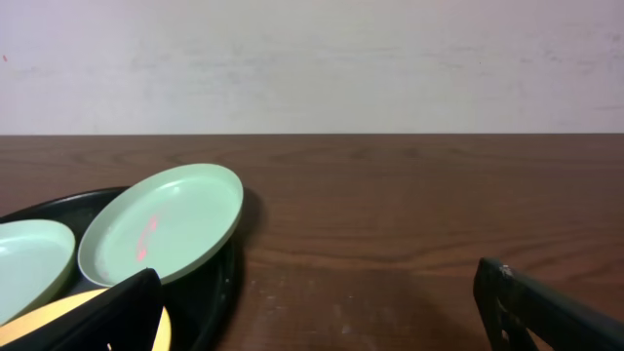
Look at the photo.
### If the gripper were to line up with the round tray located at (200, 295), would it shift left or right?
left

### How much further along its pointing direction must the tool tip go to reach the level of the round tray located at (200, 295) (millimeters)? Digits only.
148

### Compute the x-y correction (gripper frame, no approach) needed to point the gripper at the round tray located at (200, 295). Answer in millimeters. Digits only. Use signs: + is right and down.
-103, 155

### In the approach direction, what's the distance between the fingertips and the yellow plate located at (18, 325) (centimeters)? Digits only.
11.0

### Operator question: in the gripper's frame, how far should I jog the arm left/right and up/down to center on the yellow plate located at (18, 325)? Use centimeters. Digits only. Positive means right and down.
-24.0, 14.9

